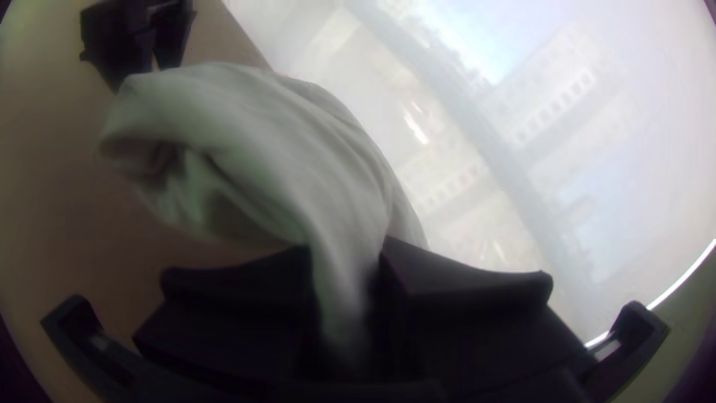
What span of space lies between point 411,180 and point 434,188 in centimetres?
5.6

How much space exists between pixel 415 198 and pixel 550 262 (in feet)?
1.193

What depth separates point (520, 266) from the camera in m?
0.471

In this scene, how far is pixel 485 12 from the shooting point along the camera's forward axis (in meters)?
0.396

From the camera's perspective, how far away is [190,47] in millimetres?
308

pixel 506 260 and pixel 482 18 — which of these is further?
pixel 506 260

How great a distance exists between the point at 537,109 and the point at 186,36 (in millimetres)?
554

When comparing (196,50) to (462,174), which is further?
(462,174)

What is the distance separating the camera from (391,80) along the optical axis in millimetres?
540

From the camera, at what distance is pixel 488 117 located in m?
0.455

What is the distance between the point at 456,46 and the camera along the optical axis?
1.477ft

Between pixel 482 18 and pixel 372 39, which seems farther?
pixel 372 39

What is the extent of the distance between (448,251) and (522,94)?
1.258ft

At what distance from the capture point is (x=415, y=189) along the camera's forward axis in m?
0.569

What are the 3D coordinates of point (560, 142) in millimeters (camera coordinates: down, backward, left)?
(-55, -384, -393)

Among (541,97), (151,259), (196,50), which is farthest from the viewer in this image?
(541,97)

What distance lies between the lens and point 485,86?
17.44 inches

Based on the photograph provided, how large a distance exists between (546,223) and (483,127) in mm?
250

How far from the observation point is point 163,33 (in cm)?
16.0

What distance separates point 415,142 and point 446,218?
0.182 m

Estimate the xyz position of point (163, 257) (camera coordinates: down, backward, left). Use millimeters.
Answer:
(70, -155, 159)

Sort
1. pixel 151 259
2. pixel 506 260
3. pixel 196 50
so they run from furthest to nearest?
pixel 506 260 > pixel 196 50 > pixel 151 259

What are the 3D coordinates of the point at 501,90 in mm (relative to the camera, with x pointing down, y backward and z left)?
(-157, -427, -279)
